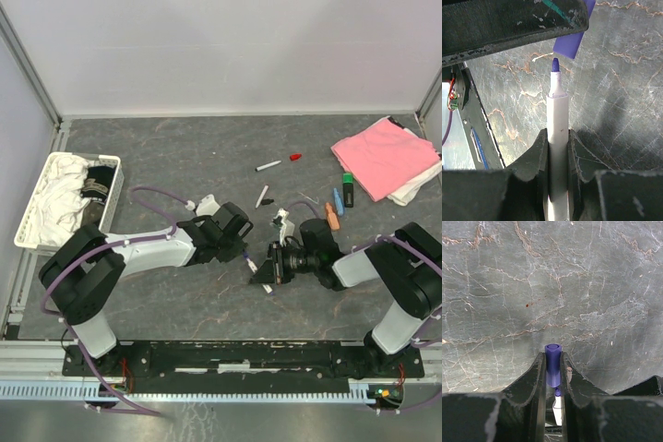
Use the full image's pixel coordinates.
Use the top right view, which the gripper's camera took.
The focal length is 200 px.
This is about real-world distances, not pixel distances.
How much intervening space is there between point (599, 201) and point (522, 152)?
0.20 meters

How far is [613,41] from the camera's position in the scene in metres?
0.12

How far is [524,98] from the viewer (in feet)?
0.69

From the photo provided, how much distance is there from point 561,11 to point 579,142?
0.228 ft

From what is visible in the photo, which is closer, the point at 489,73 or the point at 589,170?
the point at 589,170

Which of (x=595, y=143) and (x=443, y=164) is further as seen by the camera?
(x=443, y=164)

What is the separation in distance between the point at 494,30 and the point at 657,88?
0.08 metres

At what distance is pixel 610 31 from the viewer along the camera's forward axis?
0.12m

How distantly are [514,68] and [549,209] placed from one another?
0.509 feet

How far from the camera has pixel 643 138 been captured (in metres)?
0.11

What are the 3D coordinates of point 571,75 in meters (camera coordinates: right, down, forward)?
(0.014, -0.026, 0.150)

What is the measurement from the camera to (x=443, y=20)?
8.2 cm

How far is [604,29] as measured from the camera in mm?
122

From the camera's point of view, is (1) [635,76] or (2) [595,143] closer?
(1) [635,76]

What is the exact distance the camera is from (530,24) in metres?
0.09

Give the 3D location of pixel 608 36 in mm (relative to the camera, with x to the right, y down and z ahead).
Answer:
(34, -45, 120)

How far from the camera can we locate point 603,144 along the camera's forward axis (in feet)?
0.42
